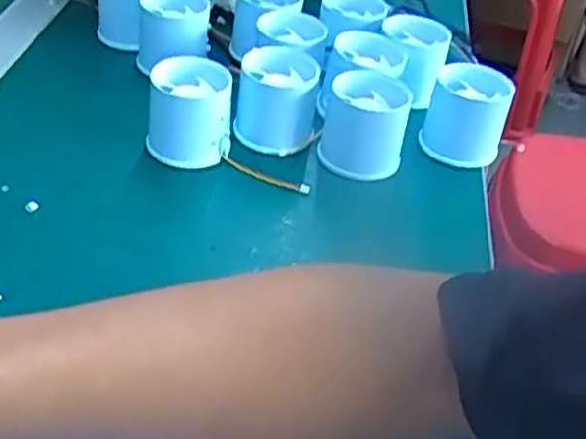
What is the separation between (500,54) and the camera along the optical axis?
2207mm

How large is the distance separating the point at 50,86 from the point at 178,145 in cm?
13.7

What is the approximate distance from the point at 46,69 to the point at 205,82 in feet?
0.49

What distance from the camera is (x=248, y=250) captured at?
445mm

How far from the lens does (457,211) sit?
53.2 centimetres

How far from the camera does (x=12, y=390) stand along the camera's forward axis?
0.802ft

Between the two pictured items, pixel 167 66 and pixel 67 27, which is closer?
pixel 167 66

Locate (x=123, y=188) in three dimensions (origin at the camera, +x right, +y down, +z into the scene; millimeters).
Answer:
(-104, -19, 474)

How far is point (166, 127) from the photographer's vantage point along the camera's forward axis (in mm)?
487

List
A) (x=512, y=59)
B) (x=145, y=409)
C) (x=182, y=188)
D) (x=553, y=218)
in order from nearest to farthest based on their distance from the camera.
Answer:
(x=145, y=409), (x=182, y=188), (x=553, y=218), (x=512, y=59)

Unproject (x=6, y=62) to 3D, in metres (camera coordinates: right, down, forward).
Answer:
(-0.209, -0.114, 0.557)

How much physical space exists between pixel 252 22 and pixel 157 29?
0.234 ft

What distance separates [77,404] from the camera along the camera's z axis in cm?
25.9

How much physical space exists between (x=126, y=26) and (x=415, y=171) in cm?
24.8

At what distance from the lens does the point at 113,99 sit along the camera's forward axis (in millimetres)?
555

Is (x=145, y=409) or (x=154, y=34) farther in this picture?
(x=154, y=34)

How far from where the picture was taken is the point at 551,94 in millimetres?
2052

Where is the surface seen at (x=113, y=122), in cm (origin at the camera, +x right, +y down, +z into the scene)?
(-12.4, -6.7, 53.2)

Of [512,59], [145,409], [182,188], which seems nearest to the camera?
[145,409]

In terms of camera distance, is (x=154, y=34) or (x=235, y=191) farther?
(x=154, y=34)

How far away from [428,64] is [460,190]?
98 mm

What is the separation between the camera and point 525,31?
215.5 centimetres

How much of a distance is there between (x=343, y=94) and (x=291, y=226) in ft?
0.33
